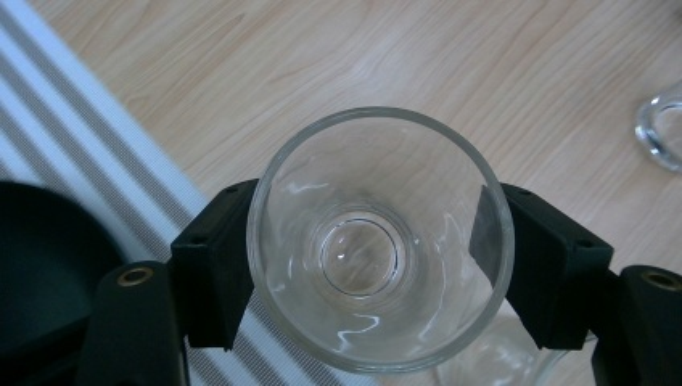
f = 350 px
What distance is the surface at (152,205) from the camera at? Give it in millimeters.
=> 225 millimeters
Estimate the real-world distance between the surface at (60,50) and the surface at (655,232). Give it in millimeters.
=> 424 millimeters
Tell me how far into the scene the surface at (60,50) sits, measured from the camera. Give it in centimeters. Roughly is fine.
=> 26 centimeters
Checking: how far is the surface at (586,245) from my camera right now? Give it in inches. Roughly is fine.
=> 3 inches
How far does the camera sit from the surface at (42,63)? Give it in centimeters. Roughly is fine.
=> 26 centimeters
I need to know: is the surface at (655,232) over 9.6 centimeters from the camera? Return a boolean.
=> true
